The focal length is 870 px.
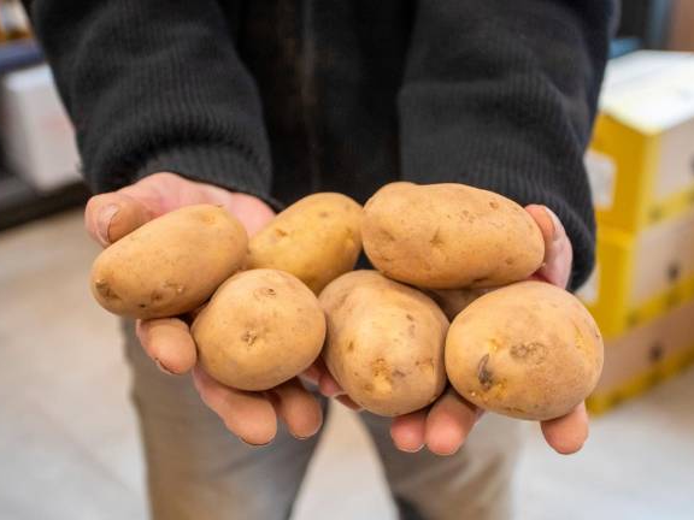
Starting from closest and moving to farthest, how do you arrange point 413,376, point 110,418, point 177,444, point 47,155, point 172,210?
point 413,376 < point 172,210 < point 177,444 < point 110,418 < point 47,155

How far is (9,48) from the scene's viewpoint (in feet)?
7.62

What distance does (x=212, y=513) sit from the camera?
0.88 meters

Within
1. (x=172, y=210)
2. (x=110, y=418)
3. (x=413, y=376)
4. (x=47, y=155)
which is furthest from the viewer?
(x=47, y=155)

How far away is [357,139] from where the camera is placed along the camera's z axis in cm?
86

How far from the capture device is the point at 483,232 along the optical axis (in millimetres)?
639

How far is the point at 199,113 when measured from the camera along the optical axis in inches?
30.7

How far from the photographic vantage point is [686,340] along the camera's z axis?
1.76 meters

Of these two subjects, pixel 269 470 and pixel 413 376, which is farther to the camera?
pixel 269 470

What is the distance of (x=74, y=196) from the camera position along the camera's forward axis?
256 centimetres

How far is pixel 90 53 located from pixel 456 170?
35 centimetres

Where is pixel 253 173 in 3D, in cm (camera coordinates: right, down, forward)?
(-8, -8, 80)

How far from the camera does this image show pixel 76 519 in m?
1.46

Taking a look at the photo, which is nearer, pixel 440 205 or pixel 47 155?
pixel 440 205

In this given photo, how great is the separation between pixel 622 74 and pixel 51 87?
149 centimetres

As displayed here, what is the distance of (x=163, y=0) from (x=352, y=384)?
43 cm

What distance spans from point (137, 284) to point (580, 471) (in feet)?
3.65

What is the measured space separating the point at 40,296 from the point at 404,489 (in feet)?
4.70

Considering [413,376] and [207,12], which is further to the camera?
[207,12]

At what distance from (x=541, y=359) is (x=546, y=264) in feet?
0.37

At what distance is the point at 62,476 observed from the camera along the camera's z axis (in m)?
1.56

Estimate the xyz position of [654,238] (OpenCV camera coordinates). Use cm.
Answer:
(56, -4, 158)

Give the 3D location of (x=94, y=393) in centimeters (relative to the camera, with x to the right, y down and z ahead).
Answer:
(-51, 27, 177)
